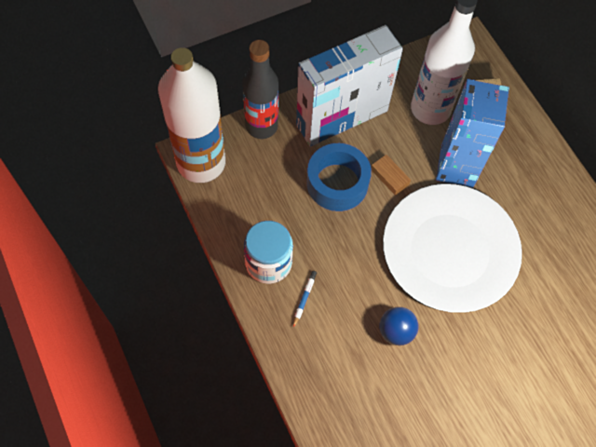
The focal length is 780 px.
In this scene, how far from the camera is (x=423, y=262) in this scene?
1327mm

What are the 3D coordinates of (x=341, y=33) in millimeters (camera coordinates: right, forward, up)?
(142, 2563, 626)

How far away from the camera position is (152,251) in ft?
7.321

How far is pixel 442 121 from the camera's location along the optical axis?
4.728 feet

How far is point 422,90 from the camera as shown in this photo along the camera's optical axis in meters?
1.373

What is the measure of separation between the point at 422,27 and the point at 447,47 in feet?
4.544

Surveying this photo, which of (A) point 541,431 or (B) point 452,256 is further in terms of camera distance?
(B) point 452,256

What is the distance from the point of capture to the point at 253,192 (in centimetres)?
137.7

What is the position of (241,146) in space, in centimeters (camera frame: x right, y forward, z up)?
(-10.2, 141.4, 13.9)

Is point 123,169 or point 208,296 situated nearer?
point 208,296

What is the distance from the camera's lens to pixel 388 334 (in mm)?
1229

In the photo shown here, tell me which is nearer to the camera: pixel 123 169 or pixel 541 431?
pixel 541 431

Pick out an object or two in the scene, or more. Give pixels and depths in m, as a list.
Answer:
- ball [399, 326]: 1.220 m
- bottle [444, 66]: 1.280 m
- block [390, 174]: 1.376 m
- plate [453, 248]: 1.339 m

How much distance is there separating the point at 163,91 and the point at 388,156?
0.433m

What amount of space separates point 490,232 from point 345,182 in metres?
0.267

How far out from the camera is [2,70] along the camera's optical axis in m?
2.470

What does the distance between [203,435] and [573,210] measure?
1.133m

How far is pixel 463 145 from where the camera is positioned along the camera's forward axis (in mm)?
1272
